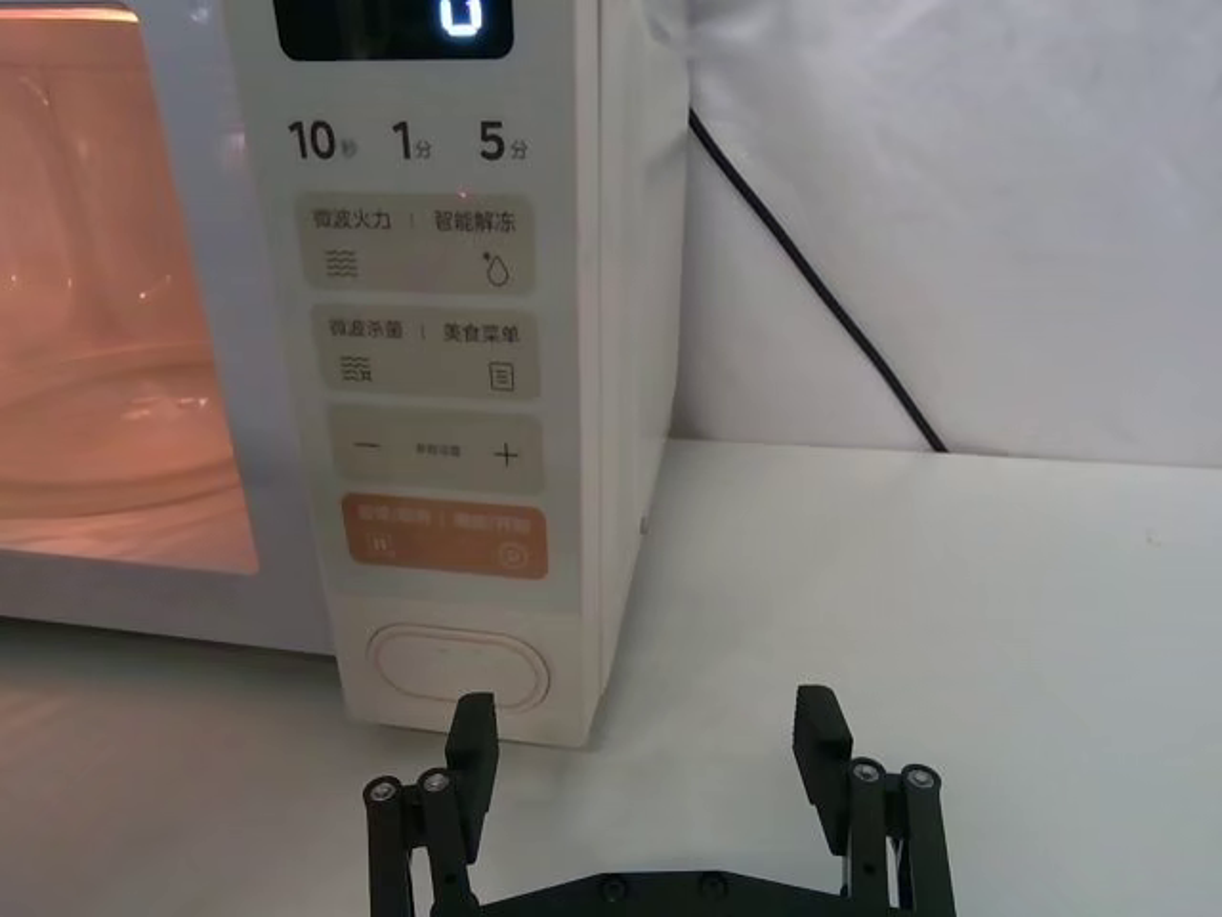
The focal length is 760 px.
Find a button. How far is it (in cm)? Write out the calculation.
Position in the image: (457, 669)
Edges: (368, 656), (549, 677)
Size in pixels = √((549 - 368)² + (677 - 656)²) = 182 px
True size ≈ 5.7 cm
Depth = focal length · true size / size in pixels = 760 · 5.7 / 182 = 23.8 cm
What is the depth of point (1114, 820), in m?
0.234
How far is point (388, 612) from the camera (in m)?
0.224
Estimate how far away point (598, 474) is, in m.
0.205
